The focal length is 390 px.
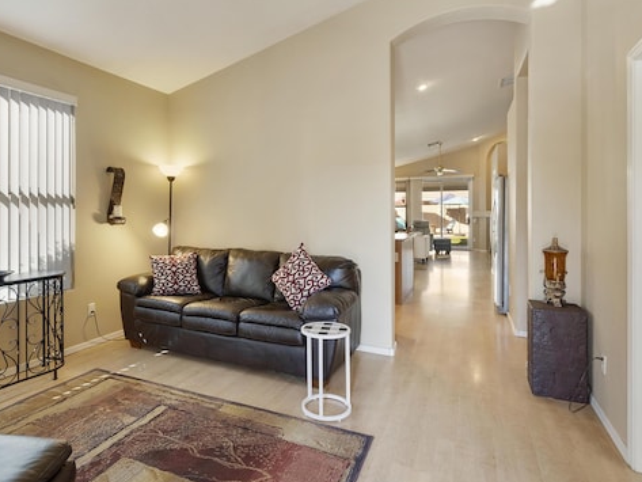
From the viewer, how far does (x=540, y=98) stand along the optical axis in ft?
10.2

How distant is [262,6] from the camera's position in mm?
3278

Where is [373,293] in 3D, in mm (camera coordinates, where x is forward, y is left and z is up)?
(3668, -479, -493)

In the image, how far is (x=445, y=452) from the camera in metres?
2.15

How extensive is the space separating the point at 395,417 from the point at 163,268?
2.48m

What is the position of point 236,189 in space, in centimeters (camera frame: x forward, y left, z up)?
(425, 96, 58)

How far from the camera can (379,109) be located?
141 inches

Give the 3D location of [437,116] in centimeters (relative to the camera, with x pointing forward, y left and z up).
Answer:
(735, -213, 232)

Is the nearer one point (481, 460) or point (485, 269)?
point (481, 460)

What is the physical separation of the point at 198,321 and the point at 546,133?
314 cm

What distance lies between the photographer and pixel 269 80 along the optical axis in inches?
159

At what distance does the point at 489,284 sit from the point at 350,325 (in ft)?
15.9

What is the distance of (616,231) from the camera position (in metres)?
2.29

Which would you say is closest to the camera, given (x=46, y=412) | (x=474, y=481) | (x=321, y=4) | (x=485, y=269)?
(x=474, y=481)

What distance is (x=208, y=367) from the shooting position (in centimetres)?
322

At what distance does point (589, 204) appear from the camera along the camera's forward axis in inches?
110

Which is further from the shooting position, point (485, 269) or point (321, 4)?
point (485, 269)

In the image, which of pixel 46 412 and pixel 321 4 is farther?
pixel 321 4

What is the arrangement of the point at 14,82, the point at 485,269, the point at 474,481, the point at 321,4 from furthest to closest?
the point at 485,269
the point at 321,4
the point at 14,82
the point at 474,481

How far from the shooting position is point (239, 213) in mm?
4243

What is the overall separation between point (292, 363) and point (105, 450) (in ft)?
4.42

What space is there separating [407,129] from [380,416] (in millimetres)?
6436

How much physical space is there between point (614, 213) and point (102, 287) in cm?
418
